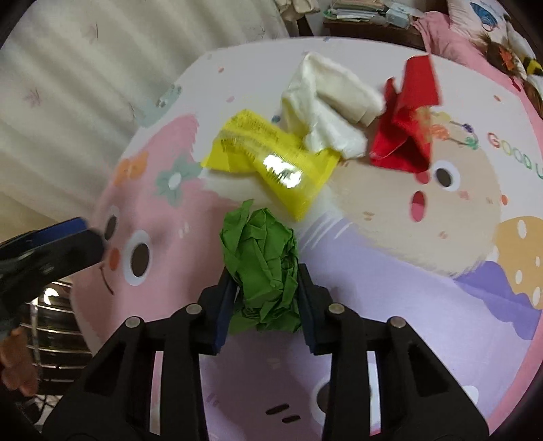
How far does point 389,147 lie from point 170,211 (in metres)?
0.219

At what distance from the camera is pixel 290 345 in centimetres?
12.3

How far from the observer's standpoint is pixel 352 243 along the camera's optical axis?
0.134m

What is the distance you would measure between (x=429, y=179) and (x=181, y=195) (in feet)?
0.787

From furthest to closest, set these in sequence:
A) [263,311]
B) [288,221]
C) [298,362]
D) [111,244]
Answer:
[111,244], [288,221], [298,362], [263,311]

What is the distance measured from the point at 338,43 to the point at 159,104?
366 millimetres

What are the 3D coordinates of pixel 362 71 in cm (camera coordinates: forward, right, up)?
(19.0, 11.5, 17.0)

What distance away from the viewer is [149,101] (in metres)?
0.391

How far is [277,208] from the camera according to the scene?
0.166 meters

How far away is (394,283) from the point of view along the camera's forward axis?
11.3cm

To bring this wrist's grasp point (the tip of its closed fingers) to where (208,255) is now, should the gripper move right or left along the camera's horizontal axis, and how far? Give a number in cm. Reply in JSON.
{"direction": "left", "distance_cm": 5.3}

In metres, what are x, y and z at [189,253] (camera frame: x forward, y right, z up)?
(0.183, -0.073, -0.039)

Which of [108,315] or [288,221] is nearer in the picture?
[288,221]

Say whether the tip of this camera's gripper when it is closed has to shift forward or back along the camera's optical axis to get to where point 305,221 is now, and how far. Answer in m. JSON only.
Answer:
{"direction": "forward", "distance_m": 0.023}

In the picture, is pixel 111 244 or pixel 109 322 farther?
pixel 111 244

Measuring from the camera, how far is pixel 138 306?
187 mm

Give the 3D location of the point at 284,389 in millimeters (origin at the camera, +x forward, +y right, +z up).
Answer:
(110, 13, -130)

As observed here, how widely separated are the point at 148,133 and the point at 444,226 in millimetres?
433

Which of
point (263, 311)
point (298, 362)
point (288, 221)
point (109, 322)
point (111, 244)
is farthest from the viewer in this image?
point (111, 244)

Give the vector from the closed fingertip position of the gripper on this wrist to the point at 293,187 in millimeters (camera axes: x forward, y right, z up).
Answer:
(8, 16, 53)

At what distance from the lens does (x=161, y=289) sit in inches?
7.14

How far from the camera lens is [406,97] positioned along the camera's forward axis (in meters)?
0.101

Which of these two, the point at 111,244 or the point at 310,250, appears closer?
the point at 310,250

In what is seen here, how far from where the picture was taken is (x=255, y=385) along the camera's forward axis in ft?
0.388

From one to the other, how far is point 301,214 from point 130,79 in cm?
48.9

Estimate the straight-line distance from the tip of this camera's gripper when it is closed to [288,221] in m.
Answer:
0.044

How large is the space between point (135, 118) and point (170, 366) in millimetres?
501
